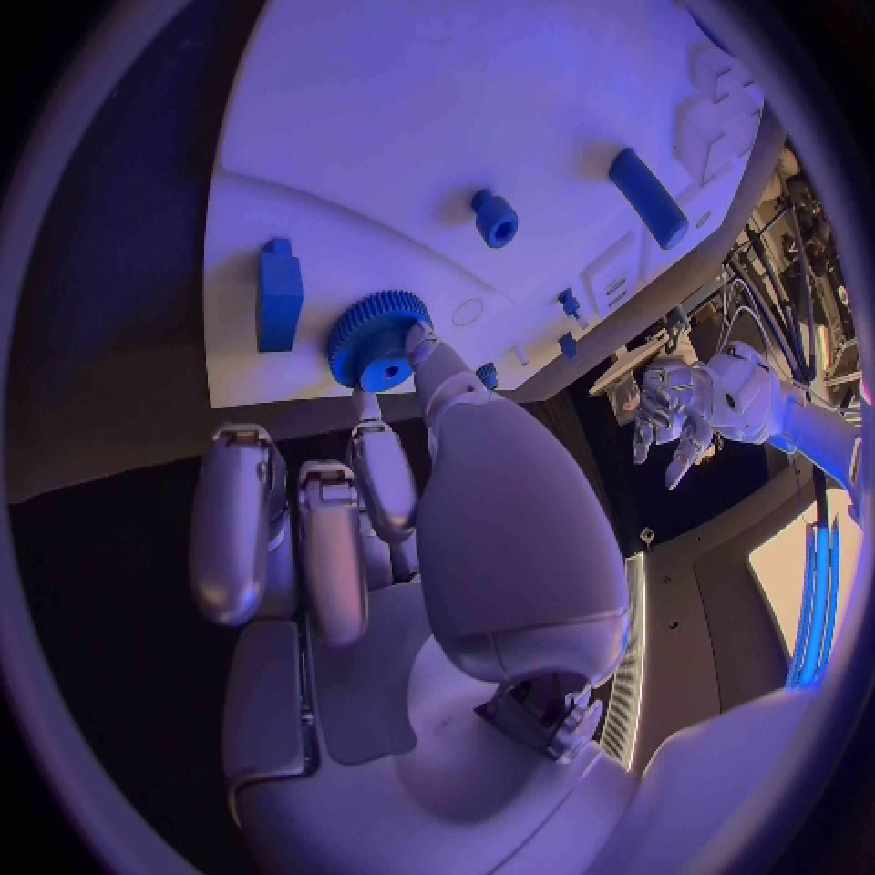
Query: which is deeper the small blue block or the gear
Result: I'd go with the gear.
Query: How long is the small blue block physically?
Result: Estimated 0.031 m.
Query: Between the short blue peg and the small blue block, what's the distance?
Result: It's about 0.066 m.
